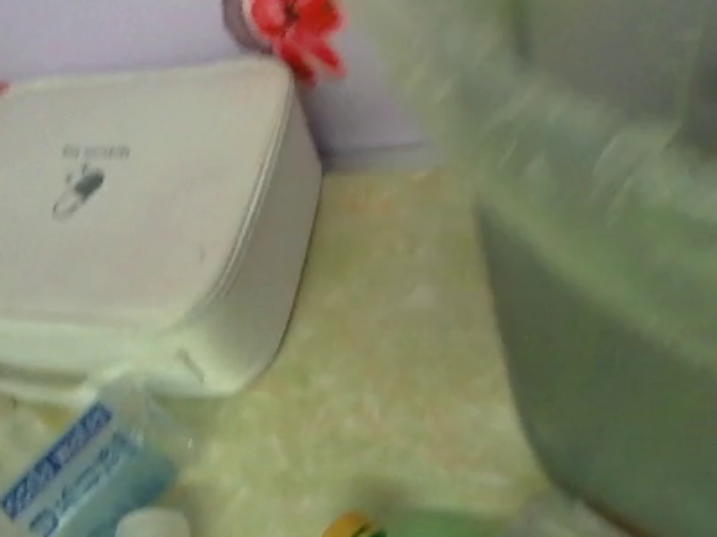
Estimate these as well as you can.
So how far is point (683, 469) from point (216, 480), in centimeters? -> 27.2 cm
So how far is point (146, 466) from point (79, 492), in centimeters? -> 3.7 cm
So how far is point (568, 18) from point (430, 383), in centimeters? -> 21.5 cm
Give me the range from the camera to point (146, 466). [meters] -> 0.380 m
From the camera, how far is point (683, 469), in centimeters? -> 22.6 cm
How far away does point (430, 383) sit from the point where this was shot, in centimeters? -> 41.9 cm
